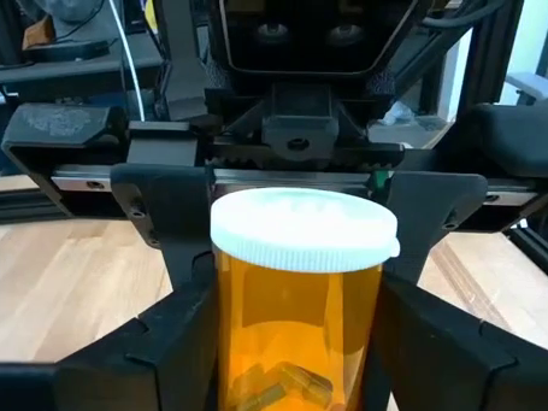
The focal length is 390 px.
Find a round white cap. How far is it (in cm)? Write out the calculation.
Pixel: (290, 229)
Edges: (211, 225), (395, 235)
Size in the image = sqrt((395 - 211)**2 + (235 - 225)**2) = 184 px
Actual size ~ 4.2 cm
Distance from the camera = focal length * actual size / size in the image = 390 * 4.2 / 184 = 8.9 cm
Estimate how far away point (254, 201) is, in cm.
9.8
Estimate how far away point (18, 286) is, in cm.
41.7
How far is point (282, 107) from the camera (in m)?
0.12
